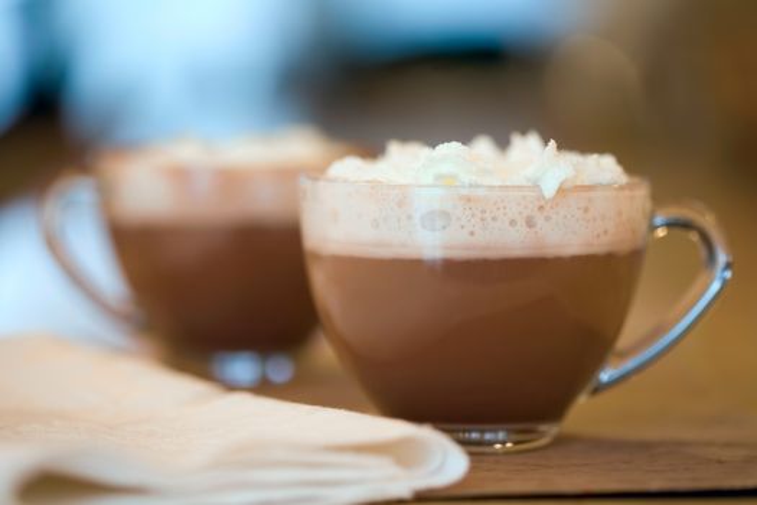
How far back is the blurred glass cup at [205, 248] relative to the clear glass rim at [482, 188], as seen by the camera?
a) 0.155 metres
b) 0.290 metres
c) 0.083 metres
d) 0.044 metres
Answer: a
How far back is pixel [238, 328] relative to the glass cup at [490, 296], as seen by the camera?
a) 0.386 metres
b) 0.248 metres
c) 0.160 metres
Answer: c
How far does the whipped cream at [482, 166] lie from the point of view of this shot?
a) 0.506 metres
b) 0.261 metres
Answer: a
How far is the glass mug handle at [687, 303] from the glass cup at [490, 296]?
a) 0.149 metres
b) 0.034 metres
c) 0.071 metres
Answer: c
